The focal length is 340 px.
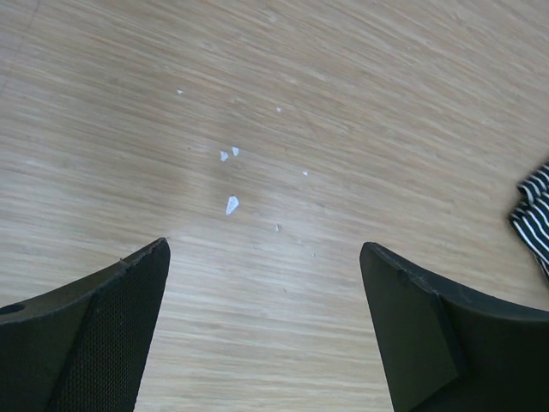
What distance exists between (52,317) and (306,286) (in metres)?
0.264

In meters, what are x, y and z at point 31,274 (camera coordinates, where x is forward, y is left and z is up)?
(0.248, 0.182, -0.049)

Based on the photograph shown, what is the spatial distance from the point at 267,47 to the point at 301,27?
3.5 centimetres

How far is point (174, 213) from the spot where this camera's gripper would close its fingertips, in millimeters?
146

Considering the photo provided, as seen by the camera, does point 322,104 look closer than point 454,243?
Yes

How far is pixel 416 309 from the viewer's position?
0.315 feet

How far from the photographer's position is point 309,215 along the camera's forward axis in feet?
1.010

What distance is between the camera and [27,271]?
24.7cm

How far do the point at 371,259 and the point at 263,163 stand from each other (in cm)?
17.1

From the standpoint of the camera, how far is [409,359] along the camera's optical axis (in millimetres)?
101

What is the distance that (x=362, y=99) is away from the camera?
0.306m

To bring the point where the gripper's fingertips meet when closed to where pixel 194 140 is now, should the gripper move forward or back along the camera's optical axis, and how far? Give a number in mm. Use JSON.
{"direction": "forward", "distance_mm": 119}

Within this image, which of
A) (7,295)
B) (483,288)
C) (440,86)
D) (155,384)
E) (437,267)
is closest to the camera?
(7,295)

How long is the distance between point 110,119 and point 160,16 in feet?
0.279

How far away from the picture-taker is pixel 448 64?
32.7 centimetres

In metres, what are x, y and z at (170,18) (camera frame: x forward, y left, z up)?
(0.250, 0.079, 0.142)

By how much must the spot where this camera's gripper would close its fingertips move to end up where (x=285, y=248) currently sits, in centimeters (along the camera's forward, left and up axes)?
(15.6, -1.2, -1.8)

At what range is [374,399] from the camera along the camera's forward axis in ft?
1.193

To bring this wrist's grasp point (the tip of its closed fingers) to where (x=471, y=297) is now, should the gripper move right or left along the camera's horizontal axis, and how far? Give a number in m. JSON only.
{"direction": "right", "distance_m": 0.053}

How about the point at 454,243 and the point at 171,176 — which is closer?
the point at 171,176

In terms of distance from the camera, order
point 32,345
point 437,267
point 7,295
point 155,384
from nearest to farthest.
point 32,345 → point 7,295 → point 155,384 → point 437,267

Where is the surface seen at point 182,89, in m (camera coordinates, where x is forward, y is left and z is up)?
(0.260, 0.072, 0.092)

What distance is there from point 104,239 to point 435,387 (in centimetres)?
24.7

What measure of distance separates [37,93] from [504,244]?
0.475 m

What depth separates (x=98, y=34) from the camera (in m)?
0.238

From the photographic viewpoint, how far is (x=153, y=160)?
0.858ft
